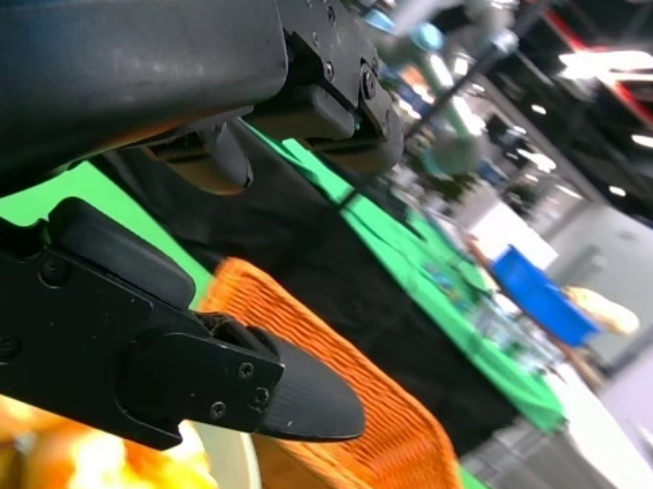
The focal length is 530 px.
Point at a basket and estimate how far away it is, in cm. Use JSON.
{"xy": [528, 284], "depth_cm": 109.2}
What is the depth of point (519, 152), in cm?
446.5
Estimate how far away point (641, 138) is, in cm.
402.5
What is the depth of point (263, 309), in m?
0.529
